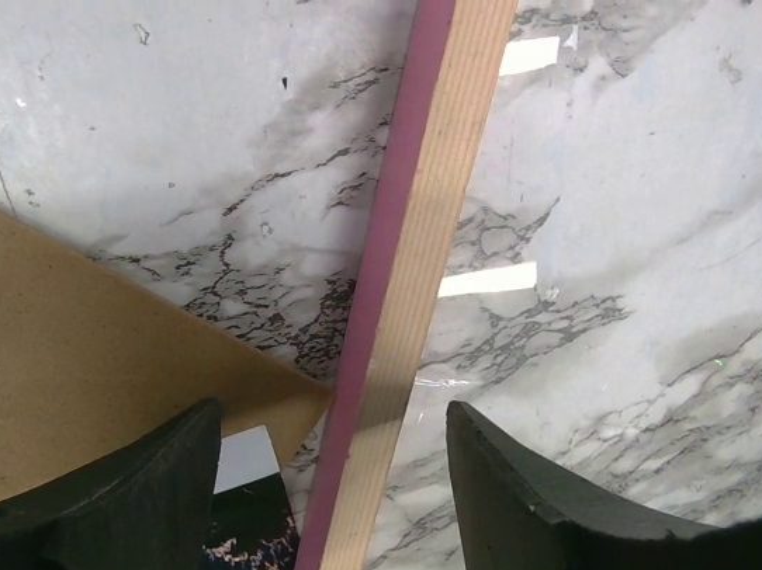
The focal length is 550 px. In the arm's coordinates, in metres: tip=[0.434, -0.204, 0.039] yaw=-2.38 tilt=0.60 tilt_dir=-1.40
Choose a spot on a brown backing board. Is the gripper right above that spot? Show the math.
Brown backing board: at (45, 361)
Where the gripper would land: (315, 388)
Error right in the picture ≈ -0.068 m
Error up in the picture ≈ 0.020 m
Picture right, in the arm's axes = (cos(yaw), sin(yaw)) = (cos(-2.38), sin(-2.38)) = (-0.724, -0.690)
Picture up, in the arm's axes = (-sin(yaw), cos(yaw)) = (0.690, -0.724)
Move = error right · picture right + error up · picture up = -0.068 · (-0.724, -0.690) + 0.020 · (0.690, -0.724) = (0.063, 0.032) m
New position = tip + move = (0.434, -0.204) + (0.063, 0.032) = (0.497, -0.172) m
Length of the move = √(0.063² + 0.032²) = 0.071 m
Lined up (within 0.02 m)? 0.071 ≥ 0.02, so no
